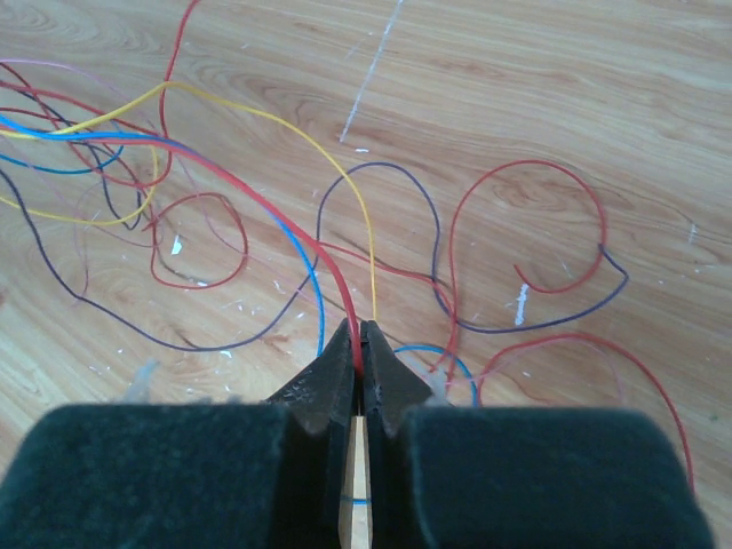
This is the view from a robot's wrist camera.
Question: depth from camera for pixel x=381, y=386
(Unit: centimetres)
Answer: about 9.1 cm

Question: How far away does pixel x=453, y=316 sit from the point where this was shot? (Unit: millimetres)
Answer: about 271 mm

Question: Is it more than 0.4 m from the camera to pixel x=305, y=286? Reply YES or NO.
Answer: NO

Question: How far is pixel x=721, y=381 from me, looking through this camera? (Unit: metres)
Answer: about 0.226 m

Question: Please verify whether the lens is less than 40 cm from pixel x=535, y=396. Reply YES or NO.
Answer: YES

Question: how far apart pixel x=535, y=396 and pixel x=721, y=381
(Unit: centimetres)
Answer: about 9.1 cm

